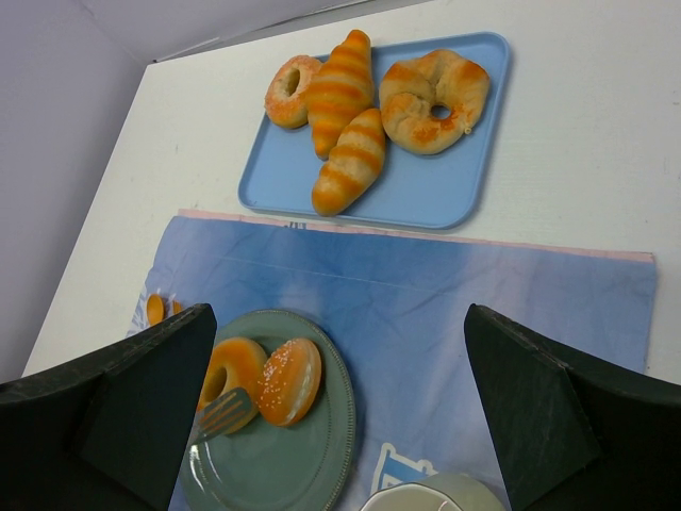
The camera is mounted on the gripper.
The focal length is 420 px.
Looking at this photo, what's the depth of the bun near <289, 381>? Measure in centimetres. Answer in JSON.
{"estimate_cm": 37}

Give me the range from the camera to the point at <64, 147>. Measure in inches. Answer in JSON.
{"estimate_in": 29}

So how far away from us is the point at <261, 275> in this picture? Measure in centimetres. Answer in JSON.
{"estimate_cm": 49}

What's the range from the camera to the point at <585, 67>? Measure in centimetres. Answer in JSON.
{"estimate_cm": 38}

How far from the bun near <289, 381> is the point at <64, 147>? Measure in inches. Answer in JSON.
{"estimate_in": 26}

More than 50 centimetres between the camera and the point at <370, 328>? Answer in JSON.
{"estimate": false}

